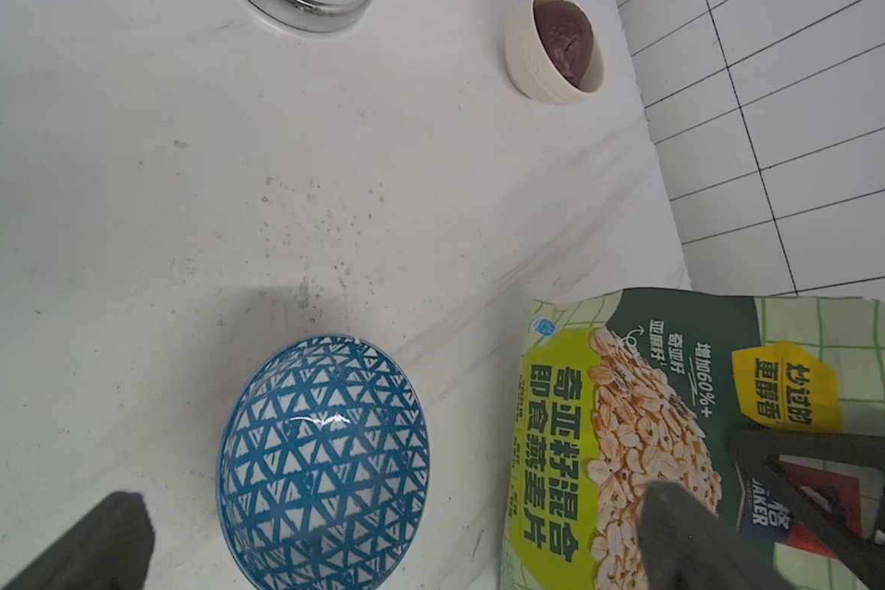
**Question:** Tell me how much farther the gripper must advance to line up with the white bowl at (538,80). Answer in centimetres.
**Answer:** 42.1 centimeters

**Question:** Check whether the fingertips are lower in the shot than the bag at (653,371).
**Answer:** yes

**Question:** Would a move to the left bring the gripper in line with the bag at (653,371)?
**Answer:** no

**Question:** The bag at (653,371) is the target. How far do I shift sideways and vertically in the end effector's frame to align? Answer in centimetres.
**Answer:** right by 15.8 centimeters; down by 11.2 centimeters

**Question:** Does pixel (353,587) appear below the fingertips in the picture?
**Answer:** yes

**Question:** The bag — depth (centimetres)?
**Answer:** 28.7 centimeters

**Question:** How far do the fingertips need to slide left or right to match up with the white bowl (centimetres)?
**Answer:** right by 15.6 centimeters

